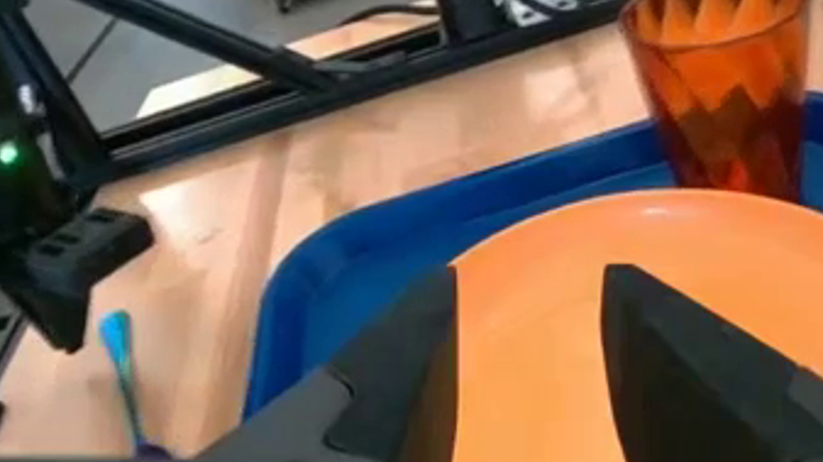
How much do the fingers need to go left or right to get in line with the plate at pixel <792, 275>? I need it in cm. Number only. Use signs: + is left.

-13.6

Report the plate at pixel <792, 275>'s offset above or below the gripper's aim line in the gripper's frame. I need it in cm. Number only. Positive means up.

-11.0

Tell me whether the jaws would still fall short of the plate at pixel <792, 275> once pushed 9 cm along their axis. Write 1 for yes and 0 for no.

1

